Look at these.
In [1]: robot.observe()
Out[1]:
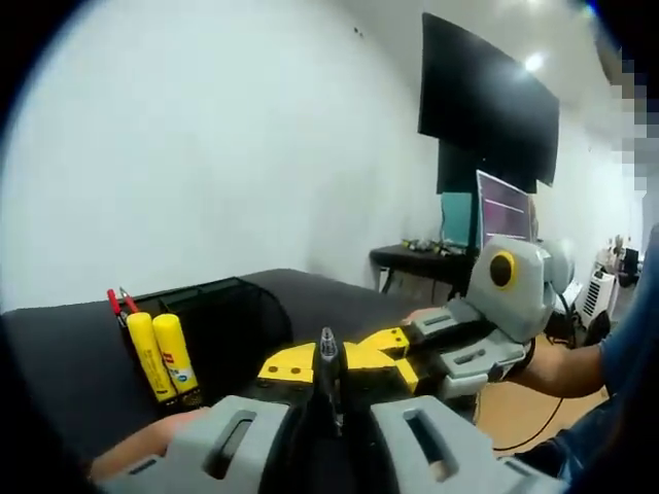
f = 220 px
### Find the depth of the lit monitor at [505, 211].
44 cm

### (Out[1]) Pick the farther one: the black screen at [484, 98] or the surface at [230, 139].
The surface at [230, 139]

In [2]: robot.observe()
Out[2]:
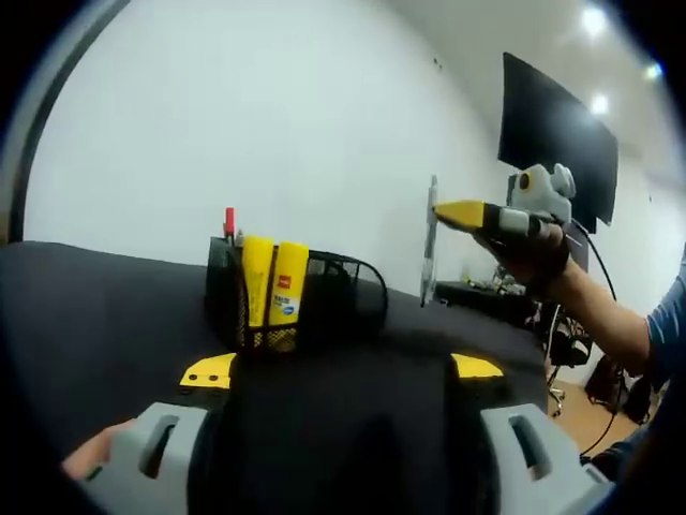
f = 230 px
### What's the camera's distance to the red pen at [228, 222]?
20 cm

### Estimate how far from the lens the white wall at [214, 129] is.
44 cm

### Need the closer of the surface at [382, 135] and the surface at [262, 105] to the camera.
The surface at [262, 105]

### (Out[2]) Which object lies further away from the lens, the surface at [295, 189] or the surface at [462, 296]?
The surface at [462, 296]

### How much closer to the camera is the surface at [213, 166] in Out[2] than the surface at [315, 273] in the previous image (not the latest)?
49 cm

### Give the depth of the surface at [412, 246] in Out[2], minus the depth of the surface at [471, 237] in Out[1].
28 cm

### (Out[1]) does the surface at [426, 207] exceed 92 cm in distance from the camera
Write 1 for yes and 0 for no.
1

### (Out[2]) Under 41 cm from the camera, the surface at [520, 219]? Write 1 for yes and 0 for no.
1

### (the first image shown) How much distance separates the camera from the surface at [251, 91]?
57 cm

